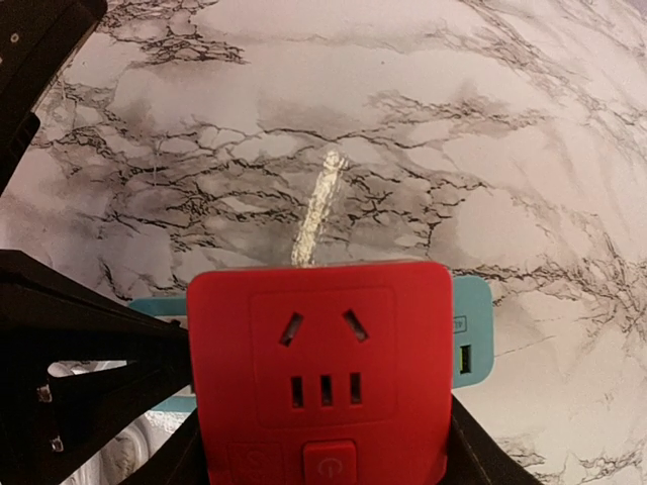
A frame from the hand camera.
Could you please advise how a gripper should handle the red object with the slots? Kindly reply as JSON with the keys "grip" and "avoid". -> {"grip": "hold it firmly by its opposite sides", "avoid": "pressing the power button or poking anything into the slots"}
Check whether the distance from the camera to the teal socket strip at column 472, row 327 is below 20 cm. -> Yes
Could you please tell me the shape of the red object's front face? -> It is roughly square with rounded corners.
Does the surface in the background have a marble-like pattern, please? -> Yes, it does.
